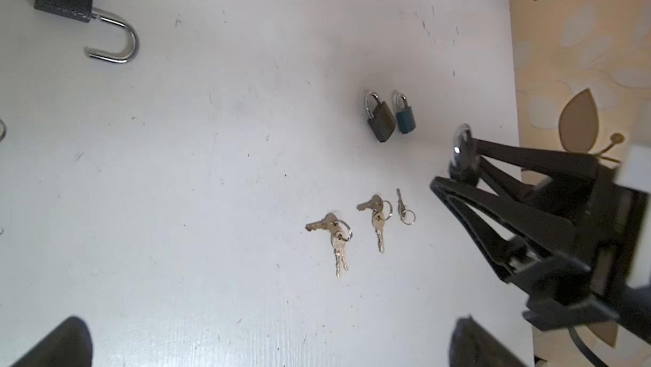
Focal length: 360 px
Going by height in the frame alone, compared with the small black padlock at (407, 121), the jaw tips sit lower.
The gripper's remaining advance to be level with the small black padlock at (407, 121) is 31.4 cm.
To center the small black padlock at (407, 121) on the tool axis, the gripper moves 16.1 cm right and 8.4 cm down.
